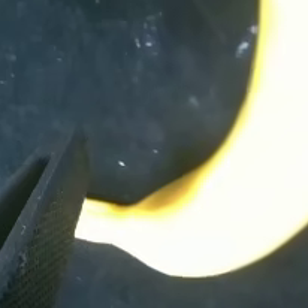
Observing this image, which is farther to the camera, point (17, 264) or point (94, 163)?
point (94, 163)

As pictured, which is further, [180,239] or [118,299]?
[118,299]

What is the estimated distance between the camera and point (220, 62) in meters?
0.144

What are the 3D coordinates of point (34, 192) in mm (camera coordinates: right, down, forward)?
(-24, 8, 105)

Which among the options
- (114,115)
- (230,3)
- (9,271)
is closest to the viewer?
(9,271)

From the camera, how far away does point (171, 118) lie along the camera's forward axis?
156 mm

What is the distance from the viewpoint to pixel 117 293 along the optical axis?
0.197 metres

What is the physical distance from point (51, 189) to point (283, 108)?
0.057 metres

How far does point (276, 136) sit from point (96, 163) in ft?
0.235

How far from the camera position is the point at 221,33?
0.140m

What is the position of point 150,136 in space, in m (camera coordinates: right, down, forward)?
(-0.001, -0.005, 0.161)

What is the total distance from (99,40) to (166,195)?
0.052 m

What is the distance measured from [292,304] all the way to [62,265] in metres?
0.108

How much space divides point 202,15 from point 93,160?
0.063 meters

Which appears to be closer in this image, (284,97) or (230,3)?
(284,97)

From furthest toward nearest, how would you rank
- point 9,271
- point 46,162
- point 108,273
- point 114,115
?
point 108,273 > point 114,115 > point 46,162 > point 9,271

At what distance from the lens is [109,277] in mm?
194

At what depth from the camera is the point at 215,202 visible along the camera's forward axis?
0.452ft

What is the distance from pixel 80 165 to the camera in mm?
120

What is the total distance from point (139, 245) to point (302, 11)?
0.291 ft

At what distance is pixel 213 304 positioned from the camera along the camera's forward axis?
190 mm

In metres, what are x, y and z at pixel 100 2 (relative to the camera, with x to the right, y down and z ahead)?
(-0.014, -0.043, 0.142)

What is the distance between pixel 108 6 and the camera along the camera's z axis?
14.2cm
